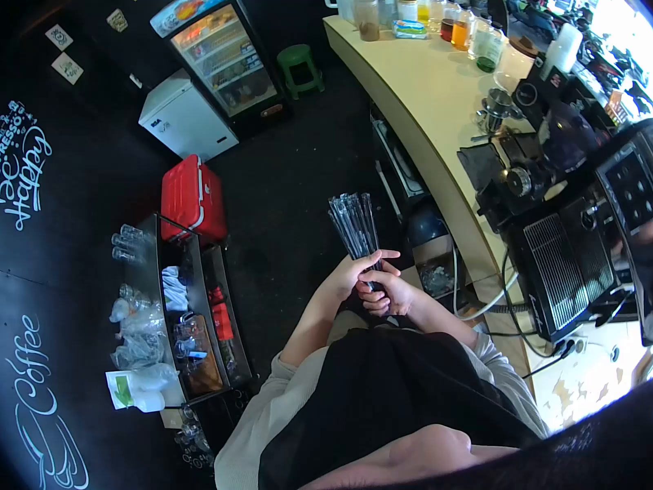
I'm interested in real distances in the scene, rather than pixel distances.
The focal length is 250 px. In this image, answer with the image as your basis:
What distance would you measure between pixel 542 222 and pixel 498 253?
139 mm

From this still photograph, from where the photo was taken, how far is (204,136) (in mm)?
1798

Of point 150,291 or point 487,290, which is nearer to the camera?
point 487,290

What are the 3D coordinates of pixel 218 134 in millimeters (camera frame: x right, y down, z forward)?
(-943, -957, 1876)

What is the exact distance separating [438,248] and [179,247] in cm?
154.1

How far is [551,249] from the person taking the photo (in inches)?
15.67

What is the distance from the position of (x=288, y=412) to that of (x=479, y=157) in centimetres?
70.8

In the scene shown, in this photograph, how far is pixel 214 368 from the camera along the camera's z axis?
3.919ft

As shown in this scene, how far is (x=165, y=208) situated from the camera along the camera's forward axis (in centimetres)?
154.6

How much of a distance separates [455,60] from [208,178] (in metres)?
1.743

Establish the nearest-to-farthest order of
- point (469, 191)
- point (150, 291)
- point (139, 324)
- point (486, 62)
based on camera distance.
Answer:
point (469, 191) → point (486, 62) → point (139, 324) → point (150, 291)

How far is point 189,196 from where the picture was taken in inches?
59.76

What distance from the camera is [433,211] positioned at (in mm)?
1140

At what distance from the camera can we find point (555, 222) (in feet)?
1.332

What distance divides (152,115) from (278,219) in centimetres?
133.4

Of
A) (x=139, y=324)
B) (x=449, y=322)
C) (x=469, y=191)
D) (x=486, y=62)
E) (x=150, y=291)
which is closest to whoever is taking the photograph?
(x=449, y=322)

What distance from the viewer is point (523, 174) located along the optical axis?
0.356 metres

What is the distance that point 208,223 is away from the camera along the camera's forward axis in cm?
158.1

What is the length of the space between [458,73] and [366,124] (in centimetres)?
112.9

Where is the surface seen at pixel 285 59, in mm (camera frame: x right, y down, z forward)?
(-372, -1616, 1724)

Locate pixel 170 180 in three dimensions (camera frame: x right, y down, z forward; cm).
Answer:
(-120.5, -50.2, 162.0)

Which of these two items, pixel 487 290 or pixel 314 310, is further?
pixel 487 290

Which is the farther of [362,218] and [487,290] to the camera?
[487,290]
